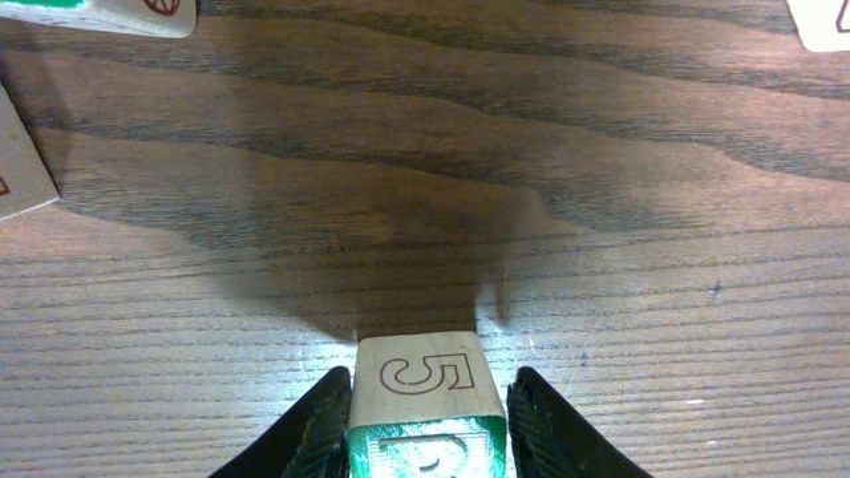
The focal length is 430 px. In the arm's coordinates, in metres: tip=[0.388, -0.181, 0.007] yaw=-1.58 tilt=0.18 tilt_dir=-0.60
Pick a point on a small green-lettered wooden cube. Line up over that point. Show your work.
Small green-lettered wooden cube: pixel (426, 420)
Spot straight below the gripper: (423, 392)
Gap right in the image ≈ -0.001 m
Gap up in the image ≈ 0.005 m (measured in the arm's xy plane; from this camera angle, the point appears below the landing spot)
Image right, in the arm's axes = (cos(yaw), sin(yaw)) = (cos(-1.58), sin(-1.58)) = (-0.009, -1.000)
Image up, in the arm's axes = (-sin(yaw), cos(yaw)) = (1.000, -0.009)
Move = gap right · image right + gap up · image up = -0.001 · (-0.009, -1.000) + 0.005 · (1.000, -0.009) = (0.005, 0.001) m
Target = tip + move = (0.388, -0.181) + (0.005, 0.001) = (0.393, -0.180) m
Length of the move = √(0.005² + 0.001²) = 0.005 m
Already lined up (within 0.02 m)? 0.005 < 0.02, so yes
